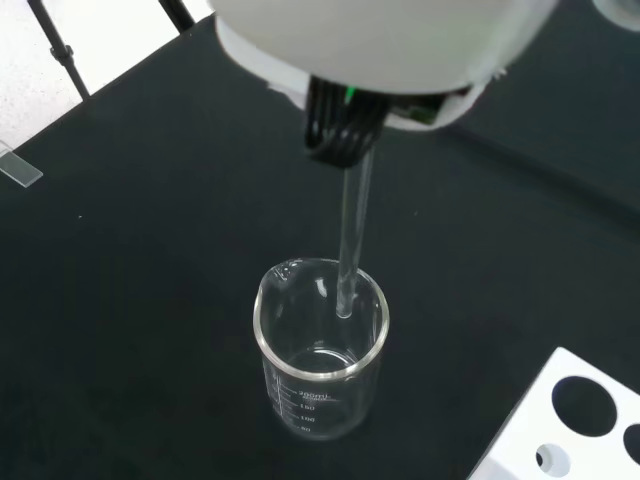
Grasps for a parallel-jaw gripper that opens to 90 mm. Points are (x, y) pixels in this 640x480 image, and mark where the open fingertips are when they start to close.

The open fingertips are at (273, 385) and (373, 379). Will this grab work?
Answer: No

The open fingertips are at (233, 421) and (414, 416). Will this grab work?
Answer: No

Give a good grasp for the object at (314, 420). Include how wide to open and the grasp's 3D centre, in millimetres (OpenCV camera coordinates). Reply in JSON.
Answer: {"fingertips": [[238, 339], [404, 341]], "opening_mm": 89, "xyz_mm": [-1, 53, 326]}

